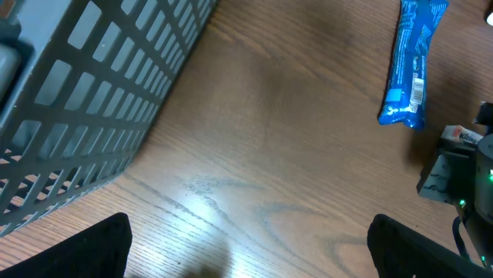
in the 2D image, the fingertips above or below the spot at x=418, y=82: below
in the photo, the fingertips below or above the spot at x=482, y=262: above
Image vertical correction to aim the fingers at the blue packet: up
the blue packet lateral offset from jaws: 9.8 inches to the right
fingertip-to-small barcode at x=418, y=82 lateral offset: 9.3 inches to the right
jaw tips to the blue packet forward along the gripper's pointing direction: 13.0 inches
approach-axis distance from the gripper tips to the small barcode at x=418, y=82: 10.8 inches
